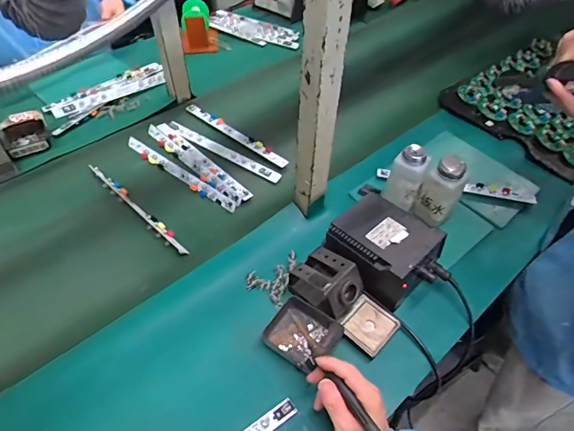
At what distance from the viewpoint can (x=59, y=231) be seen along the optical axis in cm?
70.5

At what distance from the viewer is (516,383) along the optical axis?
768mm

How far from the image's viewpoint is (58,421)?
1.768 feet

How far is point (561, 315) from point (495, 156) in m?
0.348

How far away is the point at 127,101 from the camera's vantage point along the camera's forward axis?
92.9 cm

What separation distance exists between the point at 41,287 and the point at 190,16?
0.751m

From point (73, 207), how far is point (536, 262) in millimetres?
790

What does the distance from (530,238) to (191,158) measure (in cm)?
62.9

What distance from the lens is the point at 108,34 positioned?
27.4 centimetres

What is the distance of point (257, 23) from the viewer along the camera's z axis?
1176mm

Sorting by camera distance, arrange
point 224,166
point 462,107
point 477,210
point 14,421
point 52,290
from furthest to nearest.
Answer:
point 462,107 → point 224,166 → point 477,210 → point 52,290 → point 14,421

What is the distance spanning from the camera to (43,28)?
1.936 feet

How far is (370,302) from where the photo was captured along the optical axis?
1.968ft

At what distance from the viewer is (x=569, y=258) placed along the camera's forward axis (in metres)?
0.564

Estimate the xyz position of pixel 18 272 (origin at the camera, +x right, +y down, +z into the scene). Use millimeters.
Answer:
(-435, 91, 660)

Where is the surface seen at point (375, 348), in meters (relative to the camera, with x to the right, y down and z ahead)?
(0.122, 0.183, 0.557)

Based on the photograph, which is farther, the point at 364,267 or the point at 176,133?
the point at 176,133

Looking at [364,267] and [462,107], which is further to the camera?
[462,107]

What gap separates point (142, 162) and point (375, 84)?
2.164 feet

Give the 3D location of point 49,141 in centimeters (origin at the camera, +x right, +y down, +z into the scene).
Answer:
(-48.0, -15.1, 82.0)

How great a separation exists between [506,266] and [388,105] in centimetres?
56.7

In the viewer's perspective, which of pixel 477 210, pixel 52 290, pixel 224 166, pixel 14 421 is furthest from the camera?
pixel 224 166
